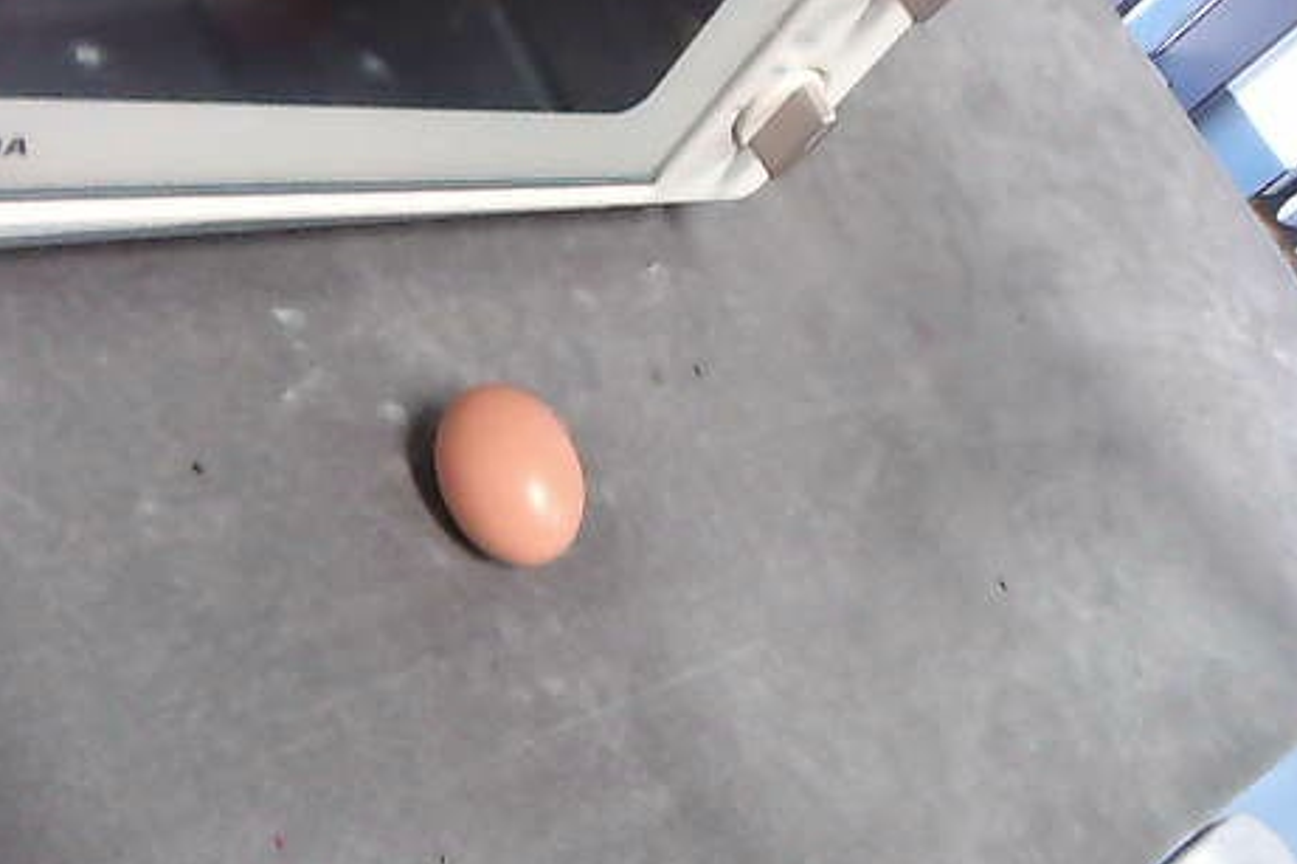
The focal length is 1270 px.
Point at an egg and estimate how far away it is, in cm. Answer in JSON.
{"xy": [505, 451], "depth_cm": 38.5}
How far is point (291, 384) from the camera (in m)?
0.398
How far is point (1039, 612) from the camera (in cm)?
56.3
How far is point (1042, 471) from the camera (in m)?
0.617
